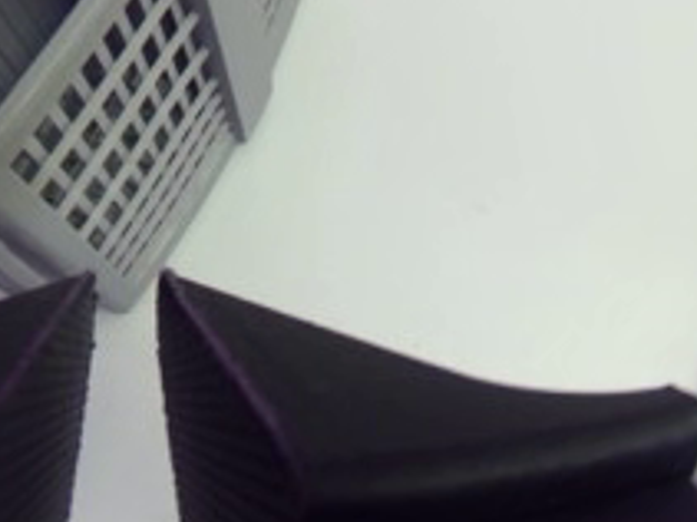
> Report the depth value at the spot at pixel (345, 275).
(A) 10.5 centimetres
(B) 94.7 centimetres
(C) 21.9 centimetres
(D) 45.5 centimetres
C
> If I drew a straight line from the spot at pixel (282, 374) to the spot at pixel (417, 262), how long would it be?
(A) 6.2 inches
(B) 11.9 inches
A
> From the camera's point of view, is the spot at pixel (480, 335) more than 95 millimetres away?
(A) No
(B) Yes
B
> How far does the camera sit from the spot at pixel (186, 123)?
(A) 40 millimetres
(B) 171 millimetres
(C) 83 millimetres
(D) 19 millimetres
B
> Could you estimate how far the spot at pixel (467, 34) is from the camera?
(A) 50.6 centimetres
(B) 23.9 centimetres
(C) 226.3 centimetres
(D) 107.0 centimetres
B
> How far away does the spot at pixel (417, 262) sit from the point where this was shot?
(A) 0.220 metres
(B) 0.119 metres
A
